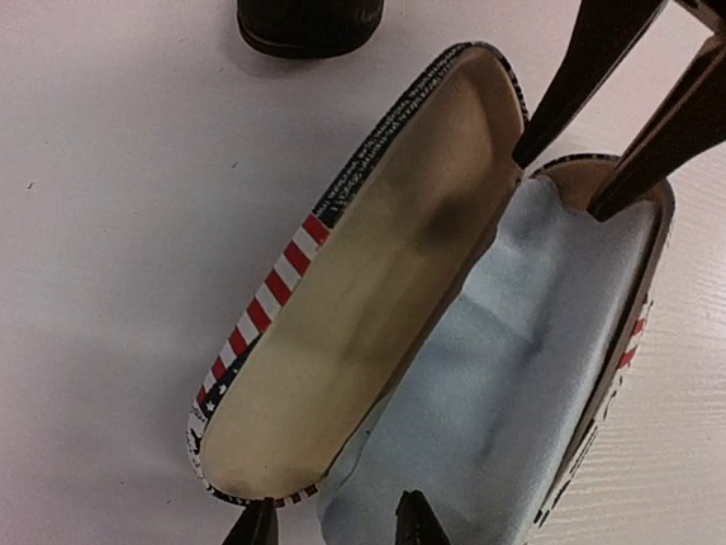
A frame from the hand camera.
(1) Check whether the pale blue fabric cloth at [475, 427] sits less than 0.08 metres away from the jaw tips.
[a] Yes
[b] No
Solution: a
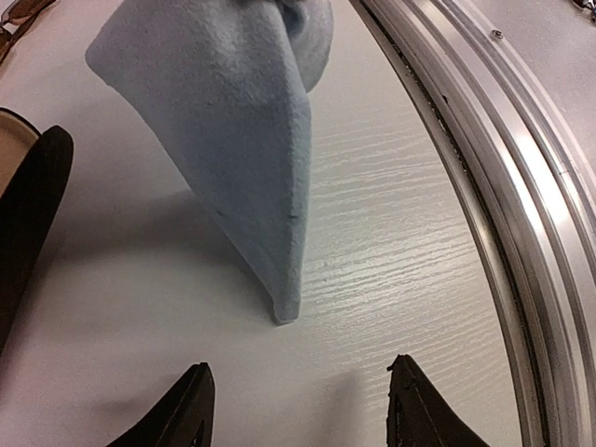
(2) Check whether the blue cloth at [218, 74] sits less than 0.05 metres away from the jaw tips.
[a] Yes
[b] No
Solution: b
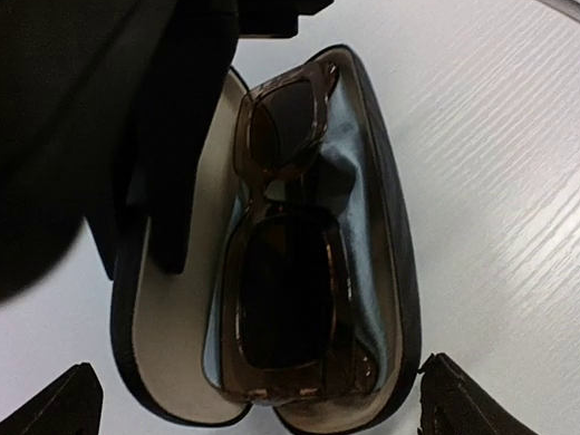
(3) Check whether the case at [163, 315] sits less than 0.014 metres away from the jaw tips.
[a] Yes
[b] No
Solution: b
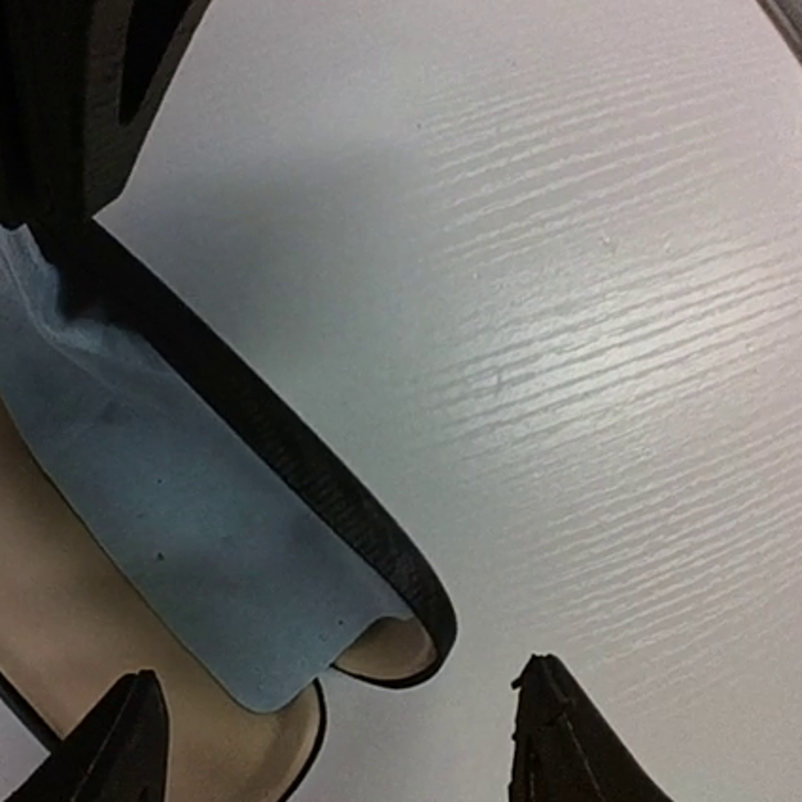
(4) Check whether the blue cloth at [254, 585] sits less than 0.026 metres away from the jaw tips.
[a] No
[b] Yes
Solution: a
